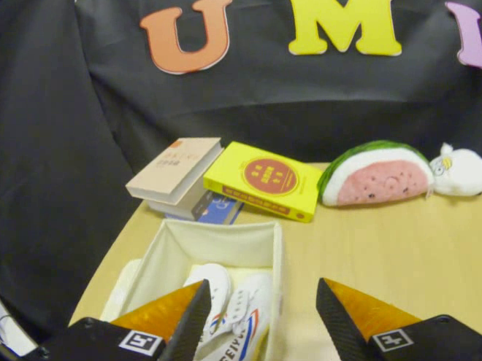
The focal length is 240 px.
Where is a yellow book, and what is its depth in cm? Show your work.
Position in the image: (253, 175)
Edge pixels: (213, 163), (318, 197)
Size in the image = √((318 − 213)² + (197 − 163)²) = 110 px
Actual size ≈ 26.9 cm
Distance from the camera = focal length × actual size / size in the image = 240 × 26.9 / 110 = 58.7 cm
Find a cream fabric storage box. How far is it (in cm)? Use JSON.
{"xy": [243, 246], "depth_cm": 35.9}
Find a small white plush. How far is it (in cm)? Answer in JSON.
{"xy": [464, 175], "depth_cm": 44.2}
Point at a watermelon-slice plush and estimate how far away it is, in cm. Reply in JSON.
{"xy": [380, 173], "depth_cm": 48.2}
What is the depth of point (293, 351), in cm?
27.7
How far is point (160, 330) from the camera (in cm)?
8.0
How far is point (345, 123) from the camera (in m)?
0.701
